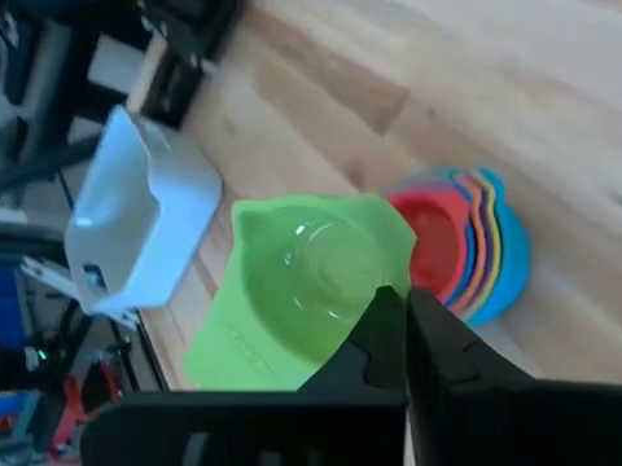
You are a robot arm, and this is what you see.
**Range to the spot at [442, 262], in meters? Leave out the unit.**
0.189

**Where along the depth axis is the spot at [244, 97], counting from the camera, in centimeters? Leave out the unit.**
45.3

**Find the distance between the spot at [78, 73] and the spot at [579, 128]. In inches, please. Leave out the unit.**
33.9

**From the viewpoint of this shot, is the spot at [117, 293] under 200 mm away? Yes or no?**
No.

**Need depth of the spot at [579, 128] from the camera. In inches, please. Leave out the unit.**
8.5

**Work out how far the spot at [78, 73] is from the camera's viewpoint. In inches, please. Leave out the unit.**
32.1

